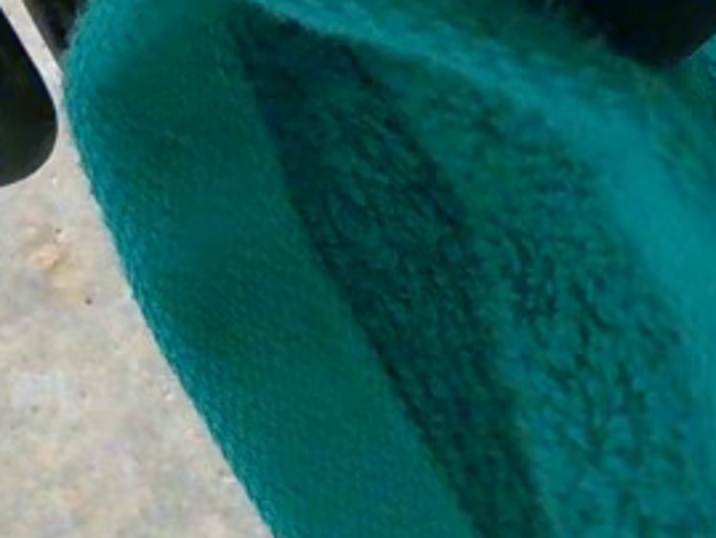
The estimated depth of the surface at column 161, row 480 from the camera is 0.59 m.
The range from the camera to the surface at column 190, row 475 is 0.60 m.
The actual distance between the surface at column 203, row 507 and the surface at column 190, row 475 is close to 0.02 m.
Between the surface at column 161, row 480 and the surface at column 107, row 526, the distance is 0.04 m.
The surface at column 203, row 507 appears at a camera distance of 0.60 m.
